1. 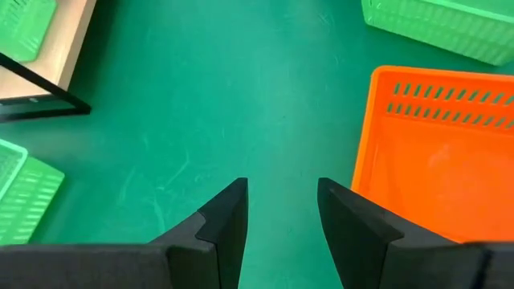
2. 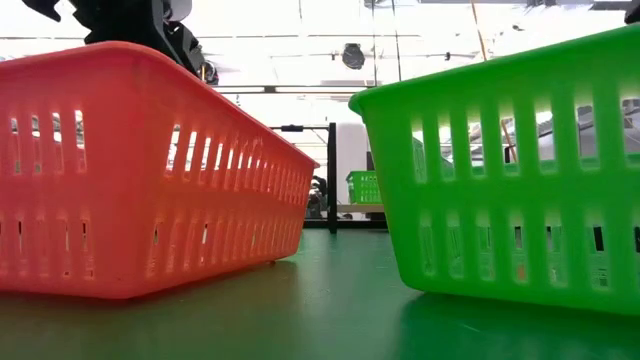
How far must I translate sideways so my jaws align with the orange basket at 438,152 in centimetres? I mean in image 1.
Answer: right 13.6
